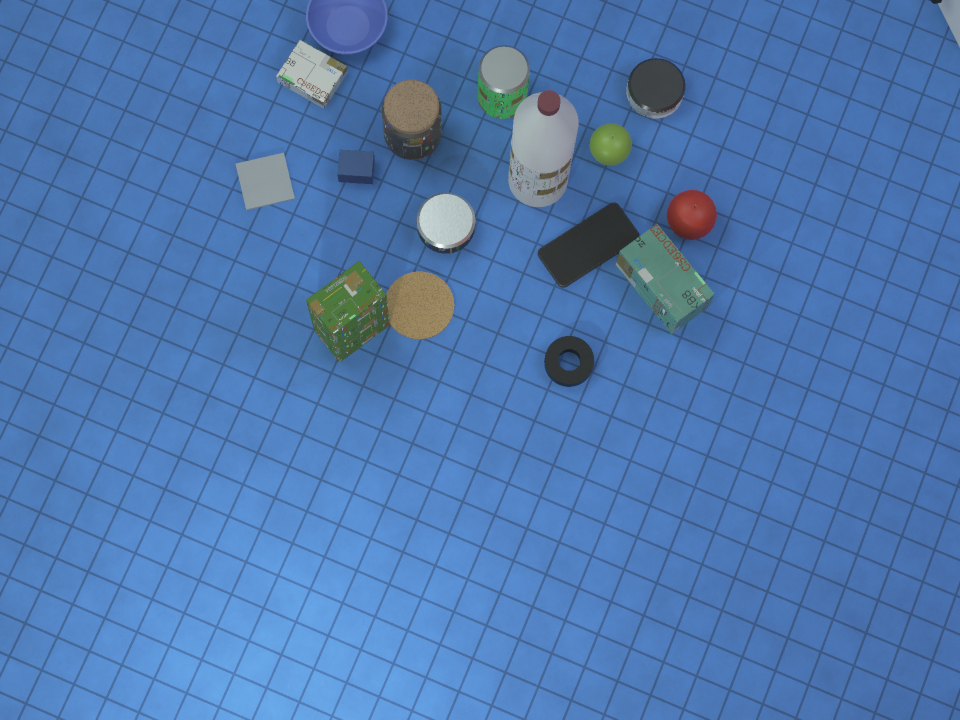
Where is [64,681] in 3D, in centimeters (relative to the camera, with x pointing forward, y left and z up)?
(261.6, 57.1, -44.2)

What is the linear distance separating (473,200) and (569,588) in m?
0.585

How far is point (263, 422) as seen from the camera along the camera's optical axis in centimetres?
270.6

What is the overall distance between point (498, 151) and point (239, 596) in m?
0.750

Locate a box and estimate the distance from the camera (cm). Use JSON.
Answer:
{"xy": [664, 278], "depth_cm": 269.0}

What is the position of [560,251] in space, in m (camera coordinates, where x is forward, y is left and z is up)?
(2.766, -0.117, 0.158)

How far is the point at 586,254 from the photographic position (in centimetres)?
276.5

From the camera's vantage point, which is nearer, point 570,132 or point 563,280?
point 570,132

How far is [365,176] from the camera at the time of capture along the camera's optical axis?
9.059ft

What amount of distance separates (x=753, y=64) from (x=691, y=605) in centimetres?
81.7

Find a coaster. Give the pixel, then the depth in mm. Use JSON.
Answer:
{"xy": [420, 305], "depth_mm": 2747}

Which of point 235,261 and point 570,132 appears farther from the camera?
point 235,261

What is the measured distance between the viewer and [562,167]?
2.648 m

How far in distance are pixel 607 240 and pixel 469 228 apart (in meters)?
0.203

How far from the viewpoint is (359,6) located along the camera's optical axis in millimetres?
2853

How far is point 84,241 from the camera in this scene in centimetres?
276.5

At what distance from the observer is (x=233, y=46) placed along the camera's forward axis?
2841mm

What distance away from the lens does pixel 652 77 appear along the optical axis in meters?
2.804
